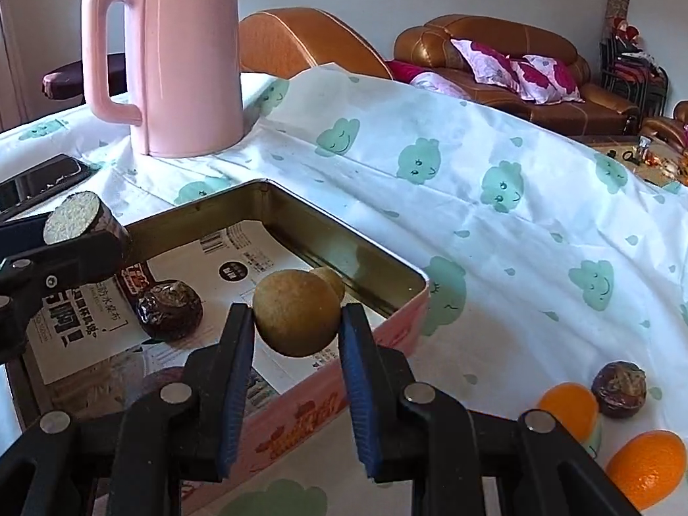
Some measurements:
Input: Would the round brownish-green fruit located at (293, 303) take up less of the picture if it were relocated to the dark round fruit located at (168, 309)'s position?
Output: Yes.
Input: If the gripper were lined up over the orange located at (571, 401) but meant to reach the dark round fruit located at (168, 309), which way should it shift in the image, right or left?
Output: Left.
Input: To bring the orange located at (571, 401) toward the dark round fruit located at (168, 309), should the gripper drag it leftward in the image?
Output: Yes.
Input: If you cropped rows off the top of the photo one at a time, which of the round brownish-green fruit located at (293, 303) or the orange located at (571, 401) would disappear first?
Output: The round brownish-green fruit.
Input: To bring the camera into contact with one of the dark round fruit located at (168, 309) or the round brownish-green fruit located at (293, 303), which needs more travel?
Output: The dark round fruit.
